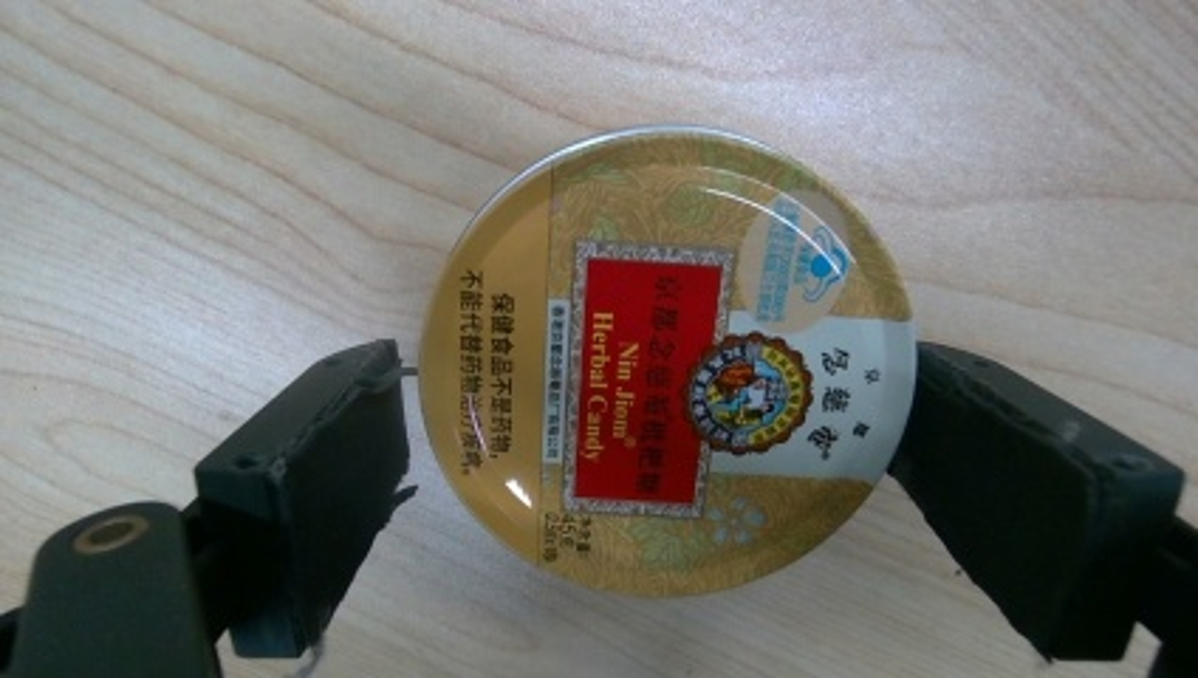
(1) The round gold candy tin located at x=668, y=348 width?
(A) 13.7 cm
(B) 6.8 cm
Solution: B
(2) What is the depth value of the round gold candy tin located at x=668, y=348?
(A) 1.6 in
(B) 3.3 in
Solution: B
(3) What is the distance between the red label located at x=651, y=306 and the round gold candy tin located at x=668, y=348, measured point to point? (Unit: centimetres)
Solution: 0.6 cm.
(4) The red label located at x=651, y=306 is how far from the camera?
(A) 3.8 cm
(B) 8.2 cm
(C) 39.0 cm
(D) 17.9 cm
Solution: B
